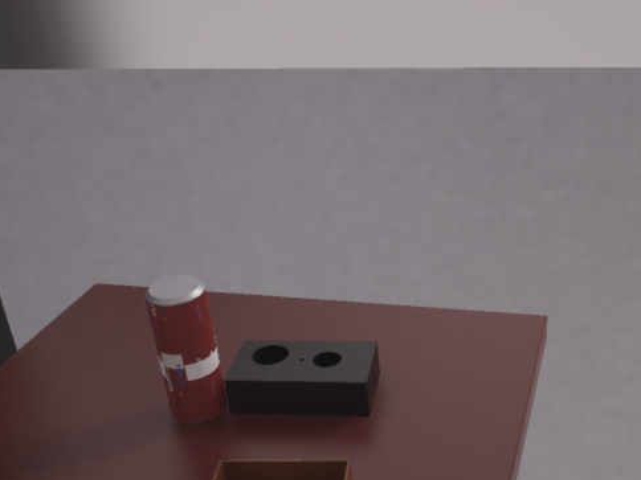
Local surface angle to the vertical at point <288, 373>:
90 deg
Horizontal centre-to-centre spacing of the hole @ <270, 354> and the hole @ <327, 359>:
0.057 metres
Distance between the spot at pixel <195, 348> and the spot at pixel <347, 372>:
0.140 metres
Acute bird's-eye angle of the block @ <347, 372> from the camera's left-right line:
11 deg
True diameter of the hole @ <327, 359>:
0.028 metres
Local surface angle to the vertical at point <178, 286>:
90 deg
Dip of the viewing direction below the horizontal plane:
24 deg
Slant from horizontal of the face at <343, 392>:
90 deg
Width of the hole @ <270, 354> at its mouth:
0.036 metres
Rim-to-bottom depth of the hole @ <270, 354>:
0.016 metres
